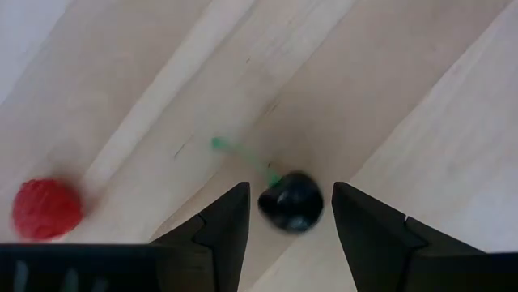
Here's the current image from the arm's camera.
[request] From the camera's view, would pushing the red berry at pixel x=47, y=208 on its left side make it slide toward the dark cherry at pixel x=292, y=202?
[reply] Yes
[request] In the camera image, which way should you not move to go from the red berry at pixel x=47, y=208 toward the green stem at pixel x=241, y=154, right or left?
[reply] Left
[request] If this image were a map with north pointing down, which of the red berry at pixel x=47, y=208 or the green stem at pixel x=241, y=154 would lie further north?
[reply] The red berry
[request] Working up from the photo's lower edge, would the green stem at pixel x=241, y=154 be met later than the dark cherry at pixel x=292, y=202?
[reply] Yes
